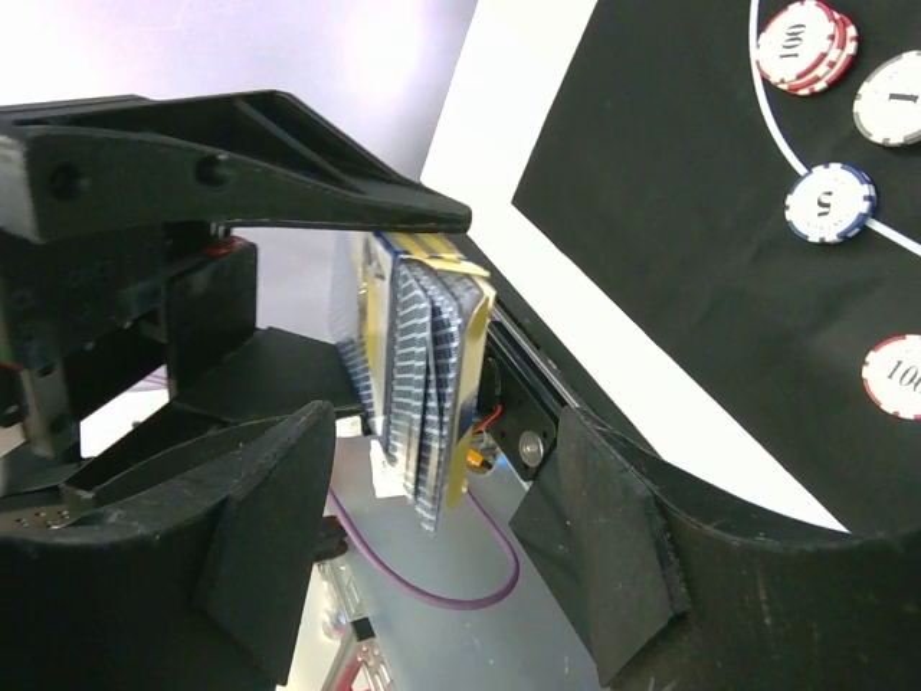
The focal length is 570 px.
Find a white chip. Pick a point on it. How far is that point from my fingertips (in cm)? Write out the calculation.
Where the fingertips would meet: pixel (446, 415), depth ≈ 14.9 cm
White chip: pixel (894, 363), depth ≈ 27.1 cm
Ahead = object depth - fingertip depth = 27.1 - 14.9 = 12.2 cm
Right of the fingertips ≈ 21.5 cm
Down from the fingertips ≈ -0.9 cm
Total distance = √(ahead² + right² + down²) = √(12.2² + 21.5² + (-0.9)²) = 24.7 cm
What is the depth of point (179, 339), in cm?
18.7
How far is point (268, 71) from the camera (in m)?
0.555
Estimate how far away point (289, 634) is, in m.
0.110
